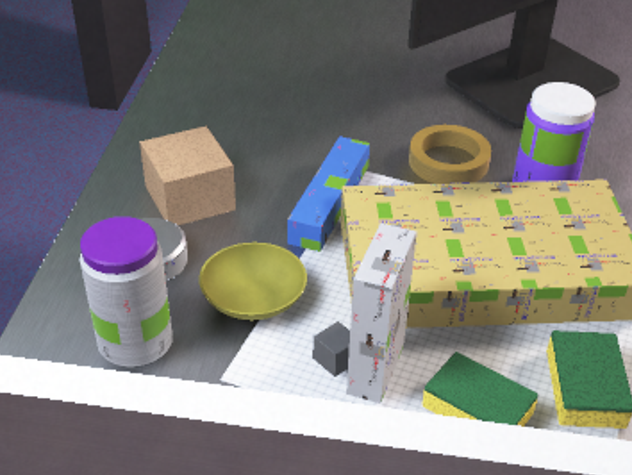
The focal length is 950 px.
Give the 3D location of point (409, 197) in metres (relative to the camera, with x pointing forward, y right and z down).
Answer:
(1.118, 0.109, -0.046)

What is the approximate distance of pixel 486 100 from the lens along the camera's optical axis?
1.367 m

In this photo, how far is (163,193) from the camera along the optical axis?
112.7cm

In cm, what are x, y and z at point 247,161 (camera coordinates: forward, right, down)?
(126.1, -9.0, -9.8)

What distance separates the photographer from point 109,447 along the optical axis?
1.347 ft

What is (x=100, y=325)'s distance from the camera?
3.097 ft

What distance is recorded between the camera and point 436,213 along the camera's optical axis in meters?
1.096

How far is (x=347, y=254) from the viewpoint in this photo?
3.569 ft

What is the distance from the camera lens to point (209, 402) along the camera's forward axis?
39.5 cm

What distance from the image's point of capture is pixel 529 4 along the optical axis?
4.322ft

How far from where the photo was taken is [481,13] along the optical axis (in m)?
1.266

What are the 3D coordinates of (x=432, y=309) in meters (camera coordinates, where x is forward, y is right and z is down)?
(1.011, 0.125, 0.078)
